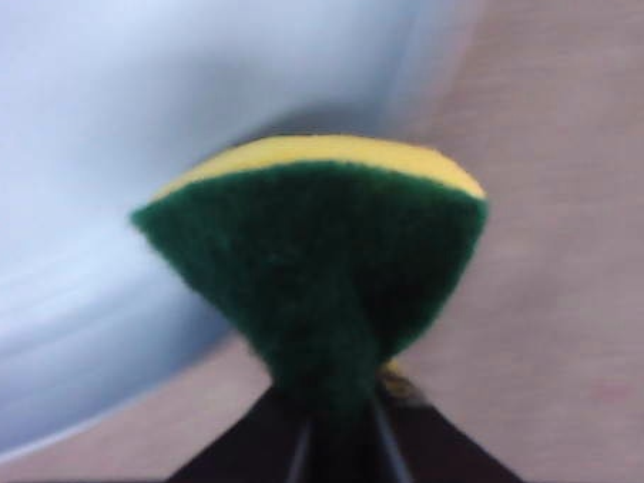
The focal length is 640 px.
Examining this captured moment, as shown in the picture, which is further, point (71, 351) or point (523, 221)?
point (523, 221)

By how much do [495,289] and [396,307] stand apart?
0.202 m

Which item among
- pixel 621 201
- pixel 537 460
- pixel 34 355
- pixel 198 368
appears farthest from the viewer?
pixel 621 201

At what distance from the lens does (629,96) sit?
0.330m

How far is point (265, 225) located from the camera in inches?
3.95

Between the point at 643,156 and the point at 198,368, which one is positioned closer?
the point at 198,368

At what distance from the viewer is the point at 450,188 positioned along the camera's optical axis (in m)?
0.107

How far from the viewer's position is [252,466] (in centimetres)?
8.4

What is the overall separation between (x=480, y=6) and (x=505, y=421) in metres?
0.196

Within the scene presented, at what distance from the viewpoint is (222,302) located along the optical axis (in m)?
0.106

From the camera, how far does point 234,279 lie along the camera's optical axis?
102mm

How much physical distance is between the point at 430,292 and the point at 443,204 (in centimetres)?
1.5

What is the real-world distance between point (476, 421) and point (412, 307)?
0.662 feet

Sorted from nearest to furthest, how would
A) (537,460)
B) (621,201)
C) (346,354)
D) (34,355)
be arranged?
(346,354)
(34,355)
(537,460)
(621,201)

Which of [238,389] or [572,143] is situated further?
[572,143]

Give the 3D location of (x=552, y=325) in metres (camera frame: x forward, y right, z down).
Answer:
(0.304, 0.110, 0.040)

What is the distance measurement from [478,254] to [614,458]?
122mm

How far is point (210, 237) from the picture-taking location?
103 mm

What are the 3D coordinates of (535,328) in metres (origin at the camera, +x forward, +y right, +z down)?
(0.301, 0.101, 0.041)

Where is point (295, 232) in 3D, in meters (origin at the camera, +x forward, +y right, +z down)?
(0.100, -0.004, -0.001)

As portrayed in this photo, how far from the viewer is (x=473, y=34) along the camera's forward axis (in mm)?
304

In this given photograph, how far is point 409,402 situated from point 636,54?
29.8 centimetres

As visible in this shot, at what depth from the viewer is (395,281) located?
10.5 cm
